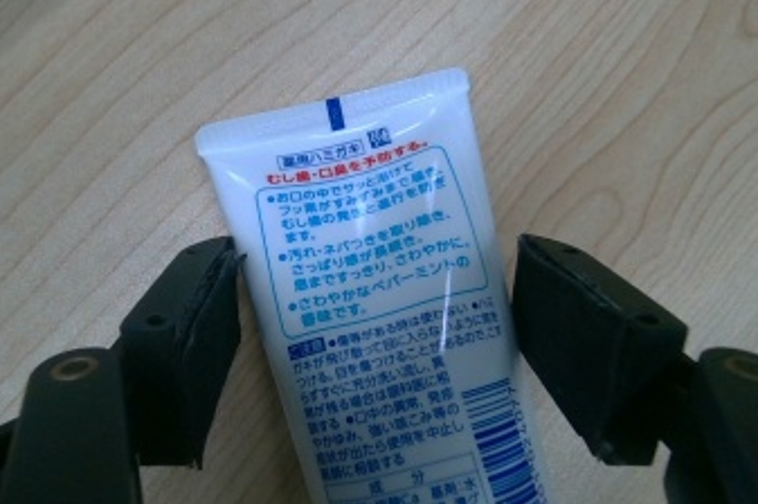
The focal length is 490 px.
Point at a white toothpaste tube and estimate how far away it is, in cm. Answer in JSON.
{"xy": [349, 178], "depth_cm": 10.3}
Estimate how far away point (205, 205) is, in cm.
11.2
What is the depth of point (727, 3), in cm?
12.1
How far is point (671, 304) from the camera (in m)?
0.115
